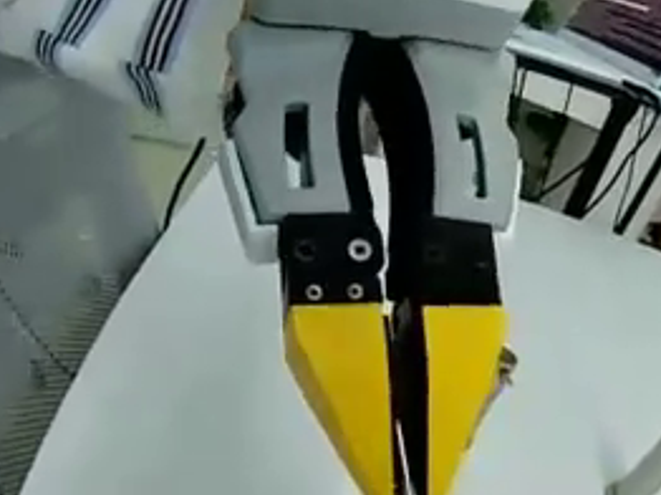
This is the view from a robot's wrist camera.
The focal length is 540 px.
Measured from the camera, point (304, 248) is 4.6 inches away.
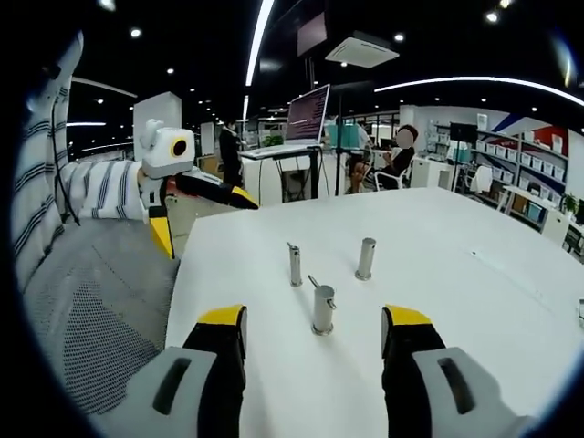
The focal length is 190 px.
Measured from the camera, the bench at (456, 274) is 10.3 inches away.
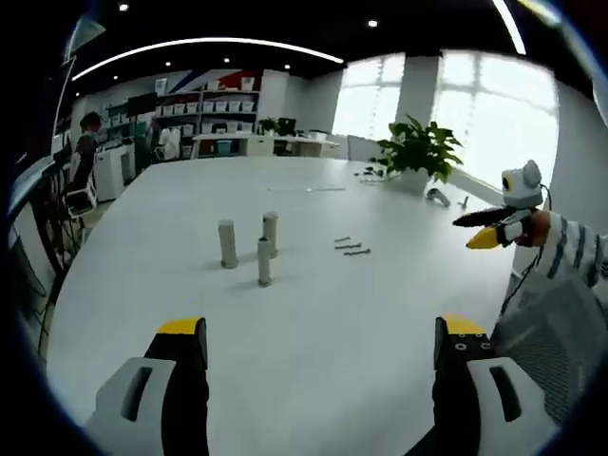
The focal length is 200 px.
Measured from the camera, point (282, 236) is 13.8 inches away.
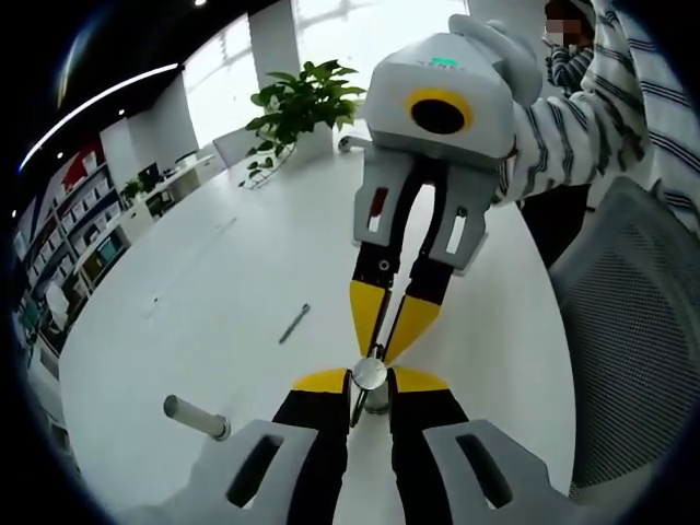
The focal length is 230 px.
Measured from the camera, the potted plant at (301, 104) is 23.2 inches away.
